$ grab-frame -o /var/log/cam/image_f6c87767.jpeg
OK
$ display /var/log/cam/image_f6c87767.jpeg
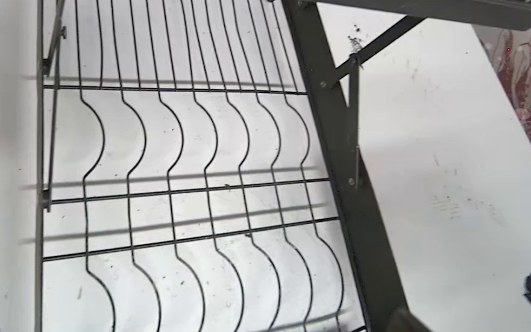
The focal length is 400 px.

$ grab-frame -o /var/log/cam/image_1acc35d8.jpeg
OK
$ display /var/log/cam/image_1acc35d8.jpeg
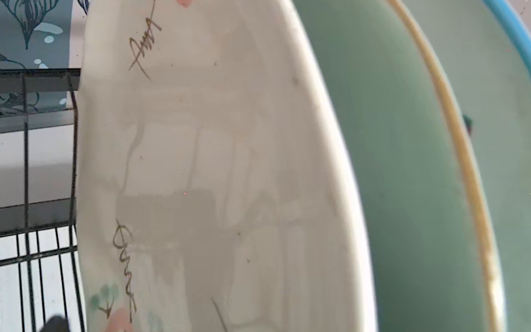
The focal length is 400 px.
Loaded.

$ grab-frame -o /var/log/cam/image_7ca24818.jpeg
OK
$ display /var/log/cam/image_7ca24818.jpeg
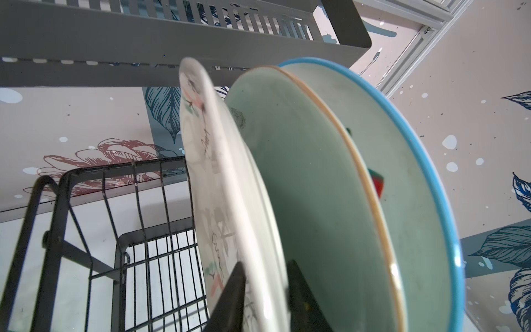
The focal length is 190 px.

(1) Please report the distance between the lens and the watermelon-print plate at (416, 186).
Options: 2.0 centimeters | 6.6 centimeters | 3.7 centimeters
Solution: 6.6 centimeters
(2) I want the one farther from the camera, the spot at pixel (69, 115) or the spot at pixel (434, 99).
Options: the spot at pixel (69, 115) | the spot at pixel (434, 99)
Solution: the spot at pixel (434, 99)
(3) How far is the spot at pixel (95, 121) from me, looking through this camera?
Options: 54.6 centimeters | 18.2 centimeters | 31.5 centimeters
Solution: 31.5 centimeters
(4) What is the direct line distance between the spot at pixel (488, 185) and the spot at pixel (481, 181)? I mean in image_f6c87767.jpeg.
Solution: 1.3 centimeters.
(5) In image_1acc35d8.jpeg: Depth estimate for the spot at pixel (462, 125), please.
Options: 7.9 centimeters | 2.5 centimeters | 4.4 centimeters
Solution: 7.9 centimeters
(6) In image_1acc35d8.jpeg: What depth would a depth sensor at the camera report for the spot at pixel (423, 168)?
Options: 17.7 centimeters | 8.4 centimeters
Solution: 8.4 centimeters
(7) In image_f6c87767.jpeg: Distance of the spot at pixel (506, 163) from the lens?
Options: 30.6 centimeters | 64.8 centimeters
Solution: 64.8 centimeters
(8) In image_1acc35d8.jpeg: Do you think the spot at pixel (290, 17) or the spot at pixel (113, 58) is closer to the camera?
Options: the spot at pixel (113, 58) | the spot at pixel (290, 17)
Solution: the spot at pixel (290, 17)
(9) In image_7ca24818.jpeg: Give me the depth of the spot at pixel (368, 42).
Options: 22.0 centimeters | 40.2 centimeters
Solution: 22.0 centimeters
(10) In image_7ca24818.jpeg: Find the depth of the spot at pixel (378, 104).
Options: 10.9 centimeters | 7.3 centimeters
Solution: 7.3 centimeters
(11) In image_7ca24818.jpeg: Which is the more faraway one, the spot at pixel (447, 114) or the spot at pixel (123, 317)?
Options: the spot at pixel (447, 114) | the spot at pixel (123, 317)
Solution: the spot at pixel (447, 114)
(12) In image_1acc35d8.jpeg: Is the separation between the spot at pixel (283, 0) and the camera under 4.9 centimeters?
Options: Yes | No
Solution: No
